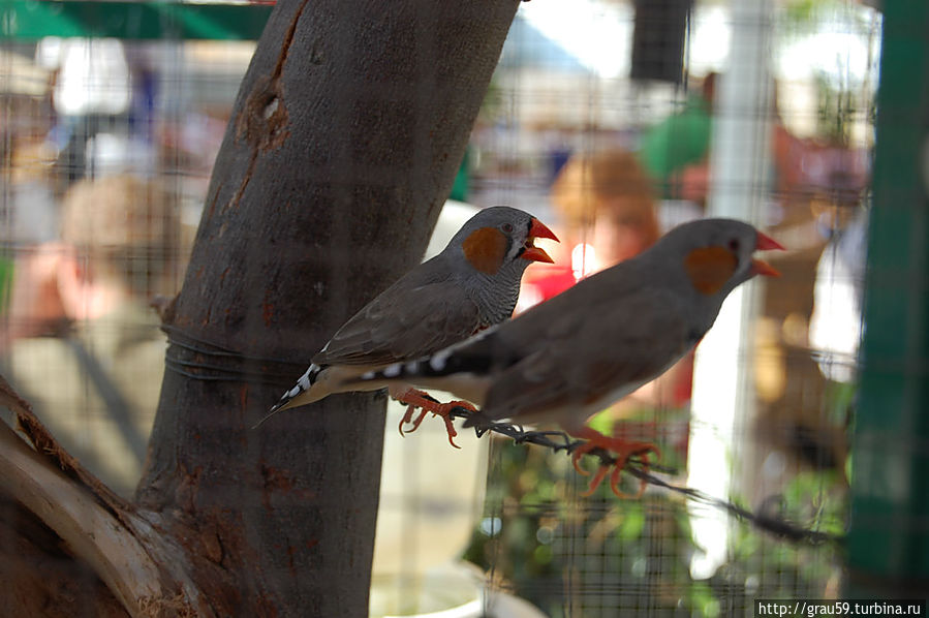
Input: Tell me the distance from the camera to the wire perch.
A. 105 inches B. 13 inches C. 53 inches D. 26 inches
Output: B
Input: quick q: the surface at <669, 296> under 6 inches from the cam?
A. Yes B. No
Output: B
Input: please estimate depth for the surface at <703, 310>
A. 5 inches B. 3 inches C. 14 inches D. 9 inches
Output: C
Input: Find the distance between the surface at <277, 132> and the camera.
A. 10 inches B. 4 inches C. 6 inches D. 17 inches
Output: D
Input: Give an estimate of the distance between the wire perch at <651, 479> and the surface at <905, 281>.
A. 3 inches B. 2 inches C. 4 inches D. 7 inches
Output: D
Input: Given 13 inches, is the surface at <905, 281> nearer the camera than that?
A. No B. Yes
Output: A
